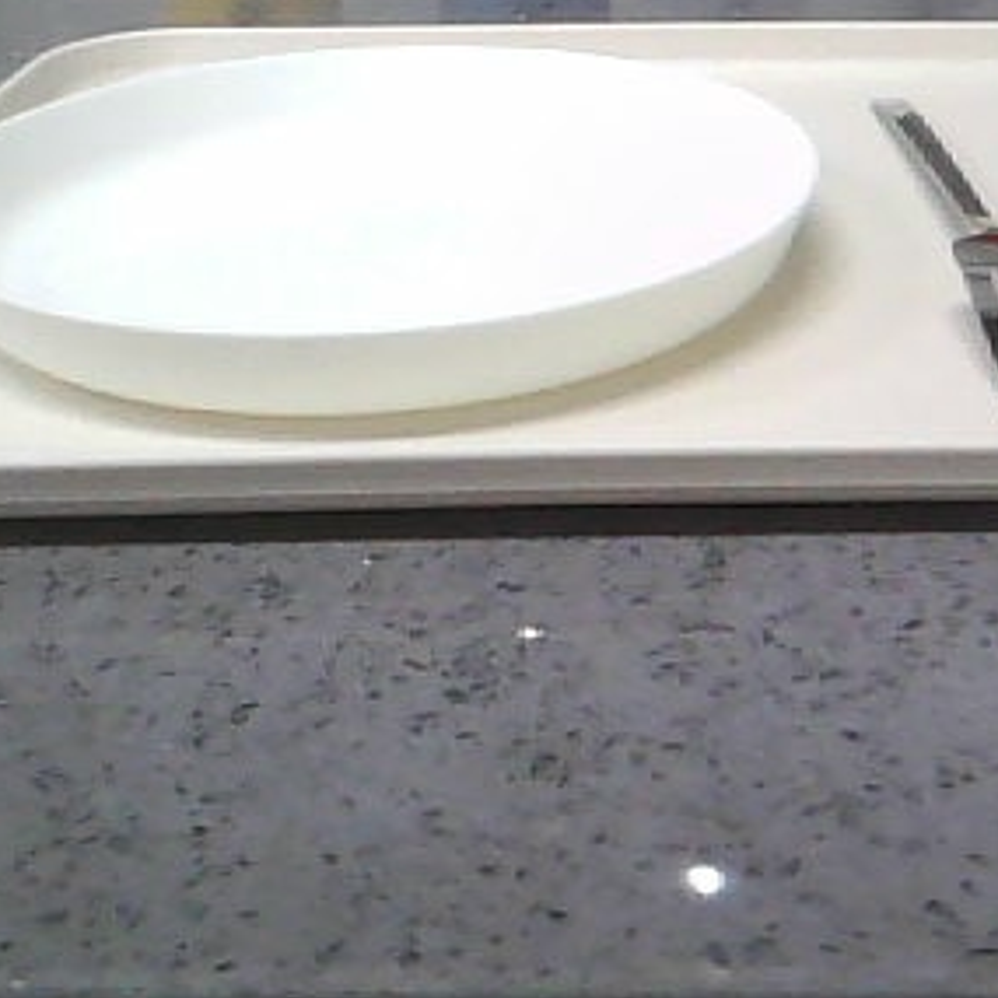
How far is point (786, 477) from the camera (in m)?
0.26
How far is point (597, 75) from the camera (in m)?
0.44
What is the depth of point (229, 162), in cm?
42.2
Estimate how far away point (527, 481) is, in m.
0.26
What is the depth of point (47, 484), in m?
0.26
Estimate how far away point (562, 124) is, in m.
0.44
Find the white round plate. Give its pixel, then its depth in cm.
(71, 225), 38.4 cm
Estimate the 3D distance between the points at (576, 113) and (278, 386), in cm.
17.3
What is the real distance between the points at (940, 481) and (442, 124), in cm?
22.3
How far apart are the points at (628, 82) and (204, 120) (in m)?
0.10
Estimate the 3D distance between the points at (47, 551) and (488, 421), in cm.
7.4
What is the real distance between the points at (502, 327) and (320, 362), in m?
0.03
